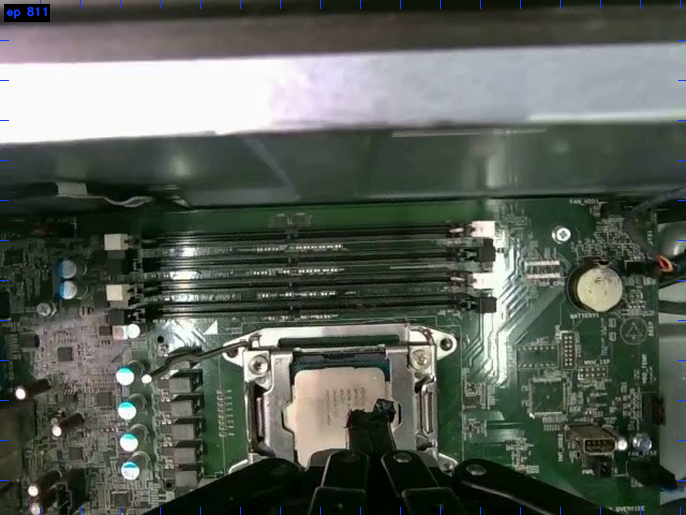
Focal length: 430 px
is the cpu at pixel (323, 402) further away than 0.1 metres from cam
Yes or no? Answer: Yes
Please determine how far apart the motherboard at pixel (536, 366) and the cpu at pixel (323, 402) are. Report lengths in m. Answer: I'd say 0.097 metres.
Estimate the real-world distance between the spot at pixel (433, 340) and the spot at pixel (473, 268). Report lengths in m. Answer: Just about 0.036 metres.
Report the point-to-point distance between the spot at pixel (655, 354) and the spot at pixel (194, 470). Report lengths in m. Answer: I get 0.213 metres.
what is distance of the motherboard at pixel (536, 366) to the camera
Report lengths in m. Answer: About 0.190 metres from the camera.
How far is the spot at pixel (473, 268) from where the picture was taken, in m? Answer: Around 0.180 metres.
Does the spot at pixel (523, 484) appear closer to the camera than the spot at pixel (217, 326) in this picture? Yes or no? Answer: Yes
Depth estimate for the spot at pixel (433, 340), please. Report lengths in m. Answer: Approximately 0.185 metres.
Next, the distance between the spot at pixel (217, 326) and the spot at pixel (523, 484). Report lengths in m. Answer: Straight line: 0.135 metres.
